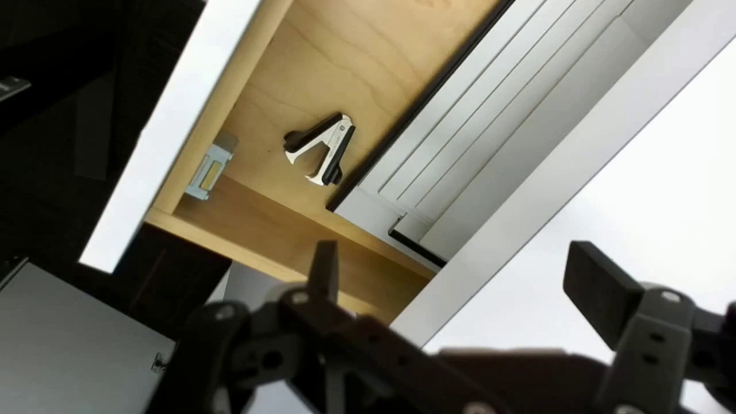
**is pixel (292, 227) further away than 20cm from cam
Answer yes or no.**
Yes

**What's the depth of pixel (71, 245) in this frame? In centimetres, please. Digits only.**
113.0

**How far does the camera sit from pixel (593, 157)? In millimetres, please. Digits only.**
222

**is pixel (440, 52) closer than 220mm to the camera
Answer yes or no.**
No

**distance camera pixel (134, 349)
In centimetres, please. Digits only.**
115.1

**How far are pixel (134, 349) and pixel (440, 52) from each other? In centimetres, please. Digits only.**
119.6

